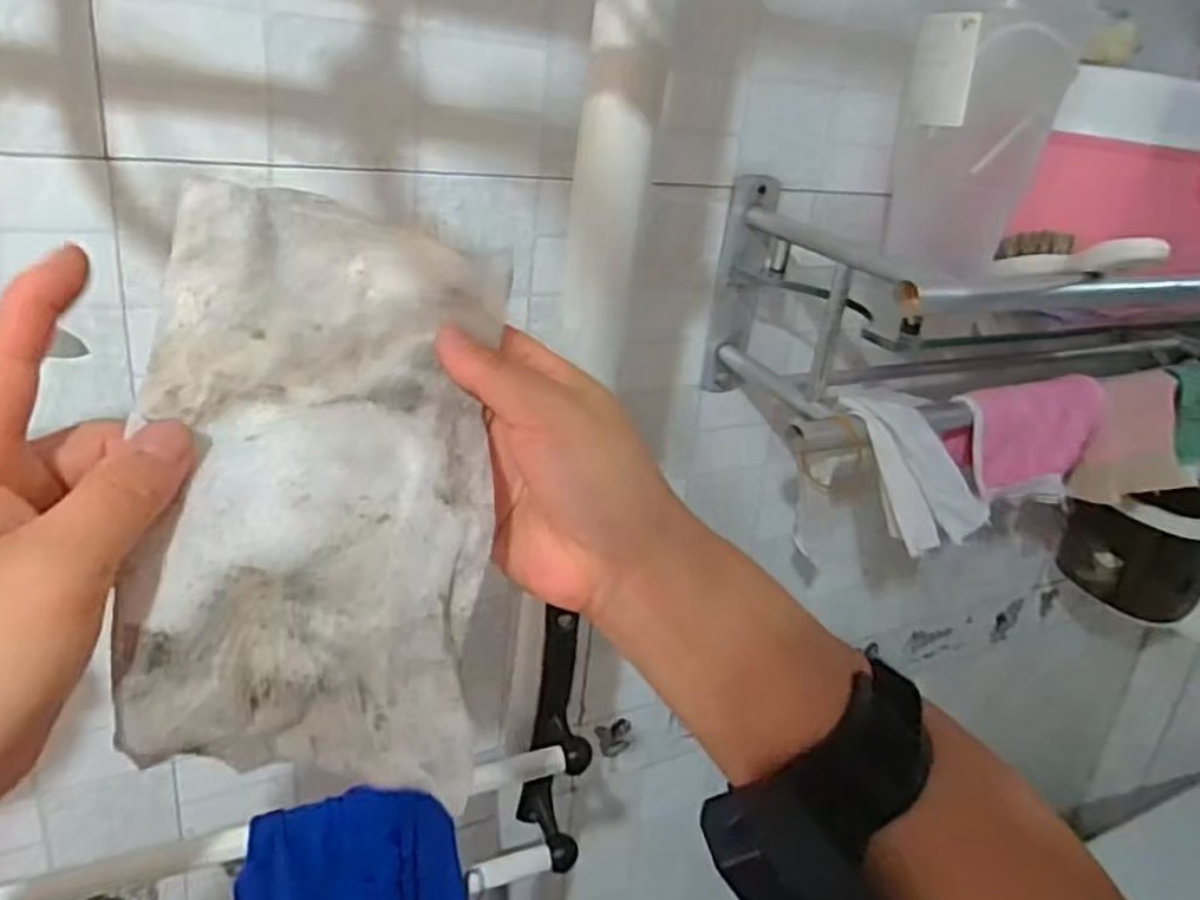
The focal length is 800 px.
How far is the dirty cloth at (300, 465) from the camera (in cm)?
27.2
